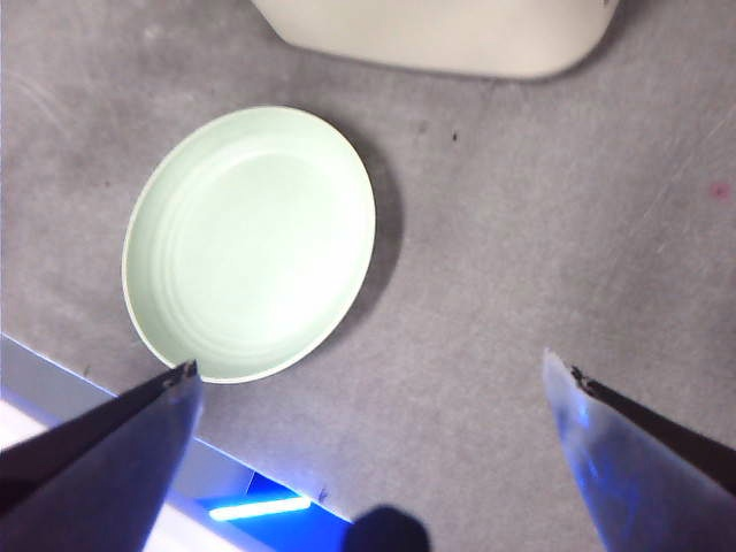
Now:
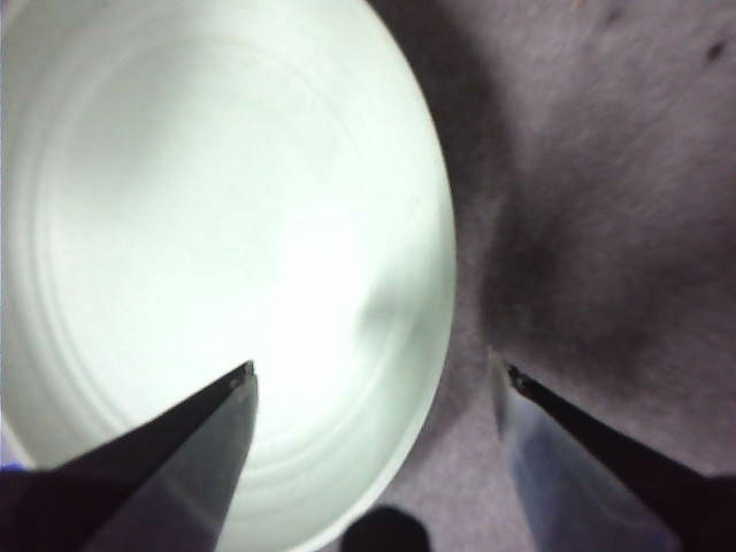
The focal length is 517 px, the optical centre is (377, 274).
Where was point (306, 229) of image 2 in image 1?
[313, 219]
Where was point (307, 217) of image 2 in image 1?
[314, 214]
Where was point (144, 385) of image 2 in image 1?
[230, 312]
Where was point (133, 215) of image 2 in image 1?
[228, 232]
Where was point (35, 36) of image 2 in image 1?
[187, 158]
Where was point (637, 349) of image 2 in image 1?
[448, 237]
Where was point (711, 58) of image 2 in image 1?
[453, 139]
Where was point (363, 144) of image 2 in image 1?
[337, 180]
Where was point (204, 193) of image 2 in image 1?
[265, 214]
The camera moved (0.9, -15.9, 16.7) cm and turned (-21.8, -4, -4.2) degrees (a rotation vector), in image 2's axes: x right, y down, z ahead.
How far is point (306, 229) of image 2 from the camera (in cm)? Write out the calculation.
Same point in image 1: (313, 219)
Lens distortion: small
Corrected for the turn = (313, 219) rotated by (21.8, 4, 4.2) degrees = (357, -2)
Disparity in y = -2 - 229 = -231 px
Pixels from centre = -2 - 274 = -276 px
Depth = (focal length * move down - pixels from centre * move ahead) / disparity = (517 * (-15.9) - (-276) * 16.7) / (-231) = (-8220.3 - (-4609.2)) / (-231) = -3611.1 / (-231) = 15.6 cm
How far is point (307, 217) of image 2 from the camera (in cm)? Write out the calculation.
Same point in image 1: (314, 214)
Lens distortion: small
Corrected for the turn = (314, 214) rotated by (21.8, 4, 4.2) degrees = (358, -8)
Disparity in y = -8 - 217 = -225 px
Pixels from centre = -8 - 274 = -282 px
Depth = (focal length * move down - pixels from centre * move ahead) / disparity = (517 * (-15.9) - (-282) * 16.7) / (-225) = (-8220.3 - (-4709.4)) / (-225) = -3510.9 / (-225) = 15.6 cm
